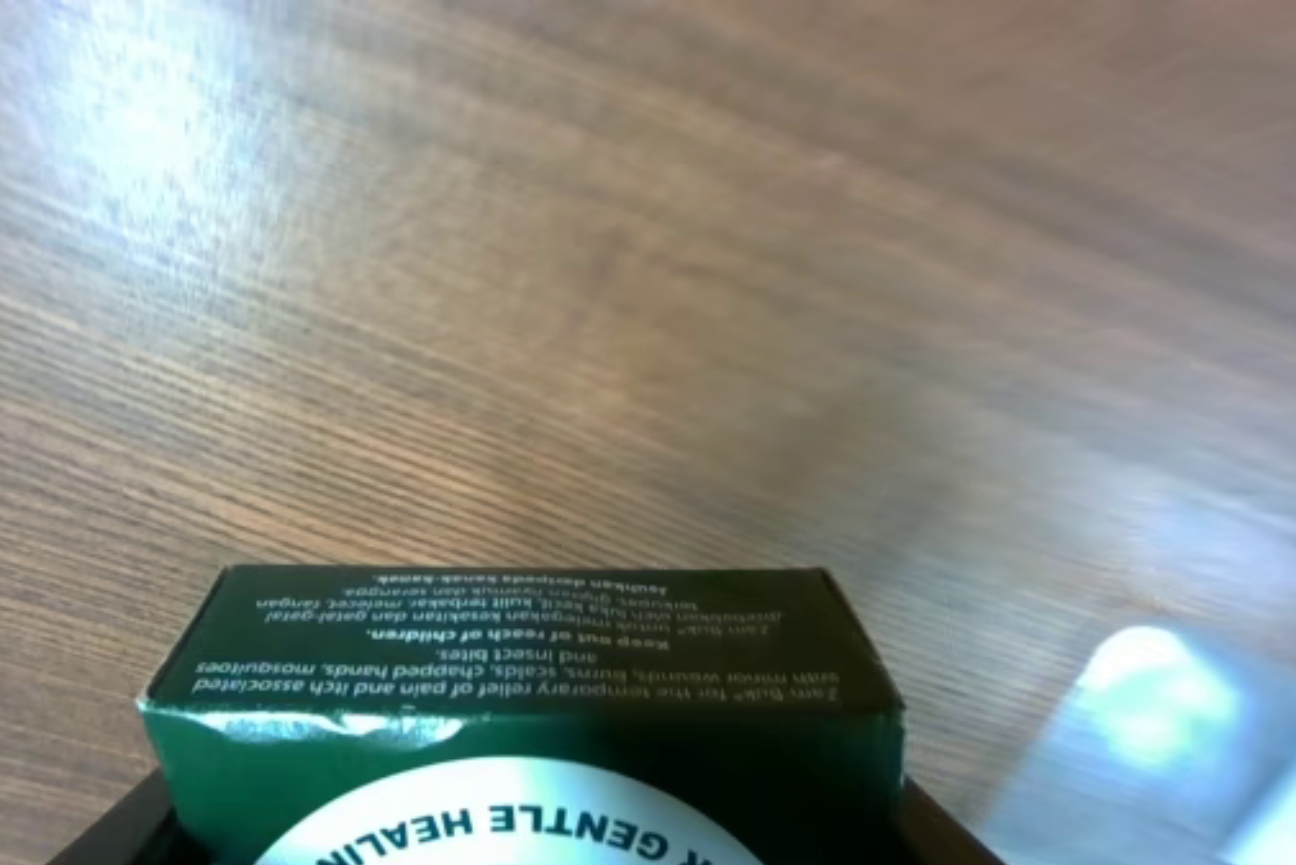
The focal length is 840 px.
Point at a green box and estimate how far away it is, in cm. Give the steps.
Location: (468, 743)
Opposite edges: (155, 745), (902, 745)
Size in pixels = 902 − 155 = 747 px
Actual size ≈ 5.9 cm
Distance from the camera = focal length × actual size / size in pixels = 840 × 5.9 / 747 = 6.6 cm
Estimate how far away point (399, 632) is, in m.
0.074
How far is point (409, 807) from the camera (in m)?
0.066
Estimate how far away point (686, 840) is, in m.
0.067
